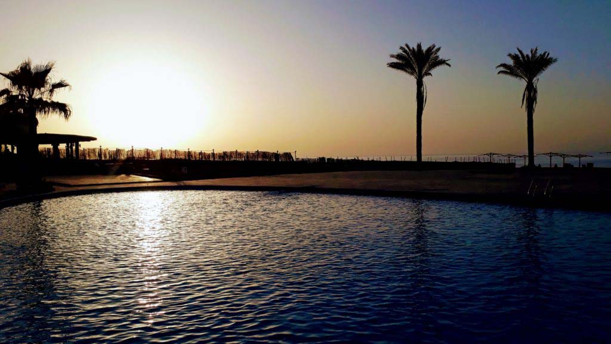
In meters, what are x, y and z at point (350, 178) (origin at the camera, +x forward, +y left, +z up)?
(33.22, -3.32, -0.46)

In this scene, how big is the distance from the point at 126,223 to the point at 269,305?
9.67m

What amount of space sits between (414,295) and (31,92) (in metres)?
26.4

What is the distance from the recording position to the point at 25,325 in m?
6.02

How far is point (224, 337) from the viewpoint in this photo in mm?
5574

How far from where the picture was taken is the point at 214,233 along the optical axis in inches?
500

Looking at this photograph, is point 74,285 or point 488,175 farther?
point 488,175

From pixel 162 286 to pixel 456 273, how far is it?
17.3 ft

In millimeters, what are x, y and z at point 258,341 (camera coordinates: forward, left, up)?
(5438, 572, -2040)

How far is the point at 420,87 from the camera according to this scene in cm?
4012

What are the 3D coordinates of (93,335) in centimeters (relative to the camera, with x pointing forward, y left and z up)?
(568, 267, -206)

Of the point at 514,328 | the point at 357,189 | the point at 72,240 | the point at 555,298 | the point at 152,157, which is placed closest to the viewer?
the point at 514,328

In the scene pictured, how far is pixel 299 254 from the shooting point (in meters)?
9.98

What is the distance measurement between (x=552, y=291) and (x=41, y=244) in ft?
37.8

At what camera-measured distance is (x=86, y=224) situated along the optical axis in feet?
47.5

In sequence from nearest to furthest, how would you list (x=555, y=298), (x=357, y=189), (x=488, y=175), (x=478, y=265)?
(x=555, y=298), (x=478, y=265), (x=357, y=189), (x=488, y=175)

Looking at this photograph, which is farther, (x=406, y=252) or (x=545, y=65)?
(x=545, y=65)

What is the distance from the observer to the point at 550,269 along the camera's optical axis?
8.62 meters

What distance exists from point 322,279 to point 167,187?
19.9 m

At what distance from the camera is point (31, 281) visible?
811 cm

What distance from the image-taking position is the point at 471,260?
9336 millimetres

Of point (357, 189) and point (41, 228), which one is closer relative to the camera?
point (41, 228)

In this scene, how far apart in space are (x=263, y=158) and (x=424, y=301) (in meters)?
52.8
